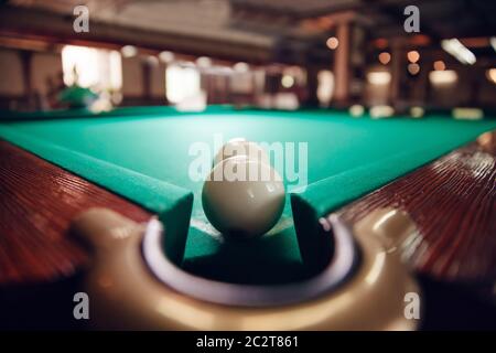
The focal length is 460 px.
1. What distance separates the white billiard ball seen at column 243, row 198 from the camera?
It's about 367 mm away.
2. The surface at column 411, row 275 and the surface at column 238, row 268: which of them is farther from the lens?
The surface at column 238, row 268 is further away.
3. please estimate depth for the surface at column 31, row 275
The surface at column 31, row 275 sits about 266 mm away.
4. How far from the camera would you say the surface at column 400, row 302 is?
It's 254 mm away.
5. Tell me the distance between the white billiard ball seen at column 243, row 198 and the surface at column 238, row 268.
I get 55 mm.
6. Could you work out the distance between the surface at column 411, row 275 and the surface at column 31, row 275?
Somewhere around 221 mm.
